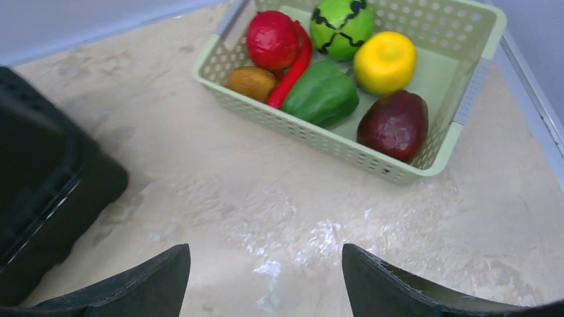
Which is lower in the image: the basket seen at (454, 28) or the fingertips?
the fingertips

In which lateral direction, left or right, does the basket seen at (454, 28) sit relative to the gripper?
right

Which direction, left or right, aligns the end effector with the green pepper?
right

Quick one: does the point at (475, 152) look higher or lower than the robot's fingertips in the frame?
higher

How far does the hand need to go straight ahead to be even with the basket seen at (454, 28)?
11.8 in

